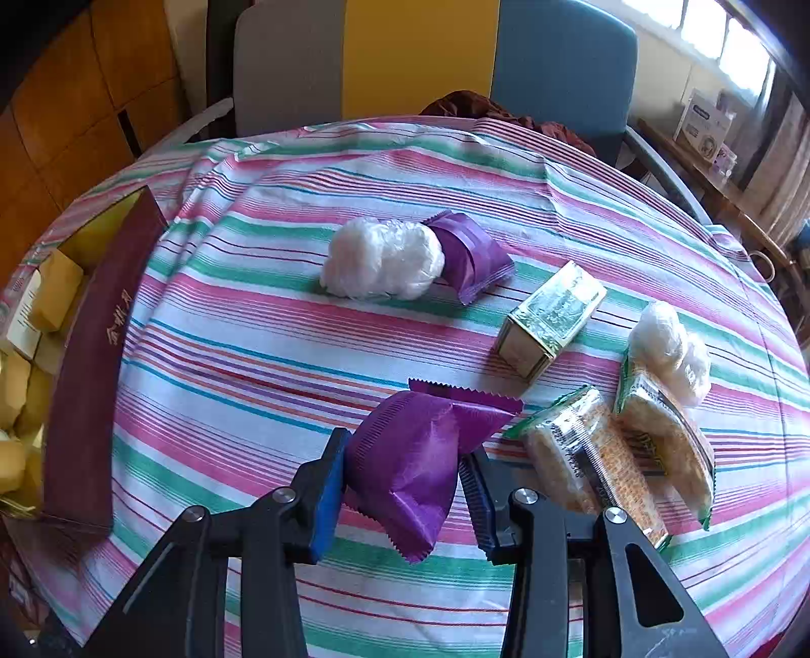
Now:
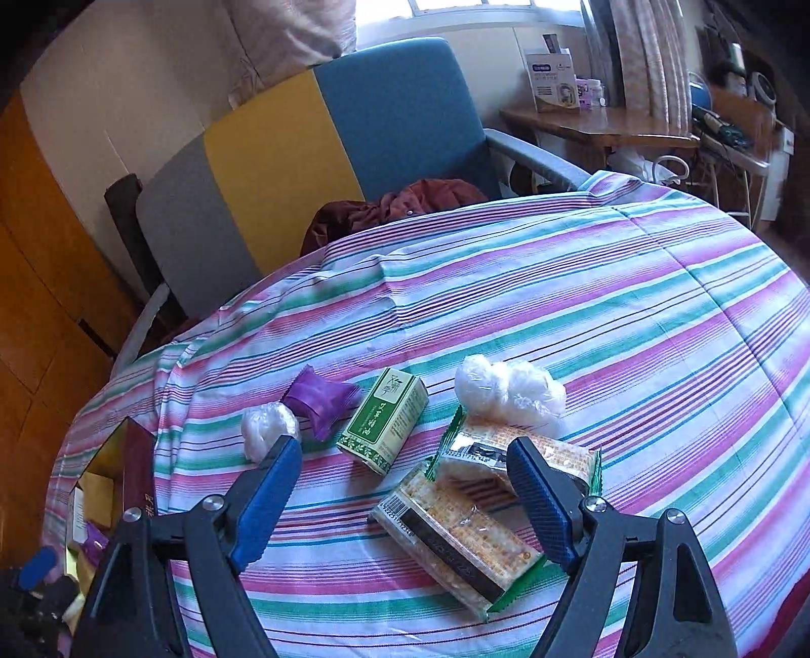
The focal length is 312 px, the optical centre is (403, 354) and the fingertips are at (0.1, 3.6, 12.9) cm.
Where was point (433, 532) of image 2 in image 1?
[602, 480]
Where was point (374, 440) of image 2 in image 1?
[562, 334]
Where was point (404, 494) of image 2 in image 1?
[576, 419]
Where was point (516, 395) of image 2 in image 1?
[686, 365]
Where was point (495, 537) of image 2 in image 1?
[647, 504]
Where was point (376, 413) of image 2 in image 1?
[564, 303]
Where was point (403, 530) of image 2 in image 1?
[570, 467]
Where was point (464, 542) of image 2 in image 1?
[625, 501]
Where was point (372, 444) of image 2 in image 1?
[560, 337]
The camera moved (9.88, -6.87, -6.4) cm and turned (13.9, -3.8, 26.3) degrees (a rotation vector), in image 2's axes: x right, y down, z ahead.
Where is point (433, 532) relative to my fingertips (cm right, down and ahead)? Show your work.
In image 1: (602, 480)
Lens distortion: too large to triangulate
Estimated depth ≈ 15.6 cm
Right of the camera ≈ 1.7 cm
Down from the camera ≈ 10.2 cm
Offset = (right, down, depth) − fingertips = (1.7, 10.2, 15.6) − (0.1, 3.6, 12.9) = (1.6, 6.6, 2.7) cm
Between the fingers? no
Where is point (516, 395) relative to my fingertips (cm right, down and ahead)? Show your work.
In image 1: (686, 365)
Lens distortion: too large to triangulate
Estimated depth ≈ 18.2 cm
Right of the camera ≈ 6.9 cm
Down from the camera ≈ 2.6 cm
Offset = (right, down, depth) − fingertips = (6.9, 2.6, 18.2) − (0.1, 3.6, 12.9) = (6.8, -1.0, 5.3) cm
Between the fingers? no
